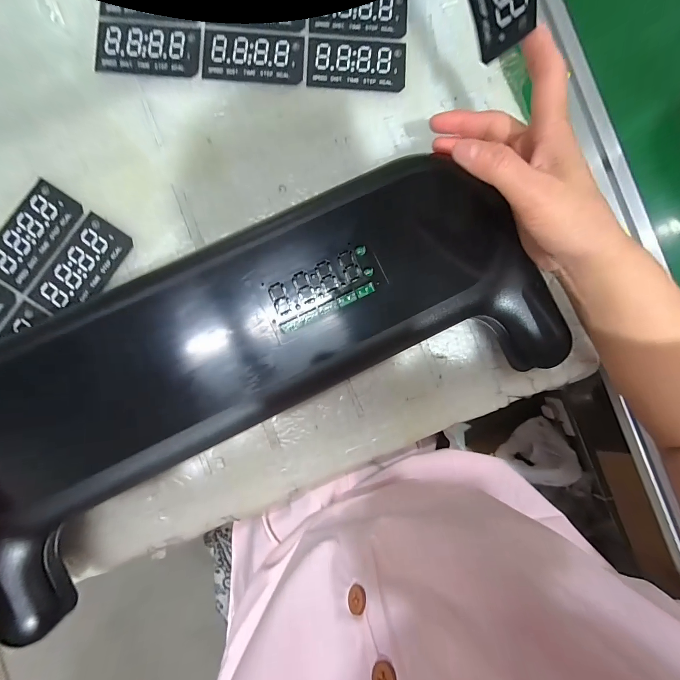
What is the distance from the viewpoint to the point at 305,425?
0.286 m

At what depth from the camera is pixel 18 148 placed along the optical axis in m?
0.288

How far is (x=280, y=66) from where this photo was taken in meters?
0.299

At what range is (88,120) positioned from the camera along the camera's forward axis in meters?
0.292

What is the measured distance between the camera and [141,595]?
1.231 m

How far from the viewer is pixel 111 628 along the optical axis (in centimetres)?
114.8

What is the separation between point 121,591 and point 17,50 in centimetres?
158.7

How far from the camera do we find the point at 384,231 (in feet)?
0.989

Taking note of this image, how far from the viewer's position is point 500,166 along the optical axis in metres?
0.190

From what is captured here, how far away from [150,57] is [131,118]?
6.0cm

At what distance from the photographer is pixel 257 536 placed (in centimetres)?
33.2

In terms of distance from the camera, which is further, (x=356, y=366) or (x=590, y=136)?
(x=590, y=136)

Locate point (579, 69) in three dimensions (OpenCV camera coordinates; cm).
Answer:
(23.8, -26.9, 32.0)

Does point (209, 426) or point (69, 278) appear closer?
point (209, 426)

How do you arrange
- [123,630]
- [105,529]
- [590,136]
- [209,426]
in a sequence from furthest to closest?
1. [123,630]
2. [590,136]
3. [105,529]
4. [209,426]

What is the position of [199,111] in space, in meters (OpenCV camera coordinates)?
(-0.129, -0.209, 0.295)

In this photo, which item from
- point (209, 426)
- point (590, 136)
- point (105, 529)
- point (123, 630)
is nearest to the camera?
point (209, 426)

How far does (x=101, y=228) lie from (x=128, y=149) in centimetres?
7.8

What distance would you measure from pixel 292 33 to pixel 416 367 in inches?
13.11

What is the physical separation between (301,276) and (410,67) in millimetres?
238

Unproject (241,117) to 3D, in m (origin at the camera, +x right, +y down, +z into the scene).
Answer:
(-0.091, -0.204, 0.294)

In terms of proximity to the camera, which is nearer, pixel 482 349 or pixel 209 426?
pixel 209 426

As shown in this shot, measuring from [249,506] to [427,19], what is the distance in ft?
1.577
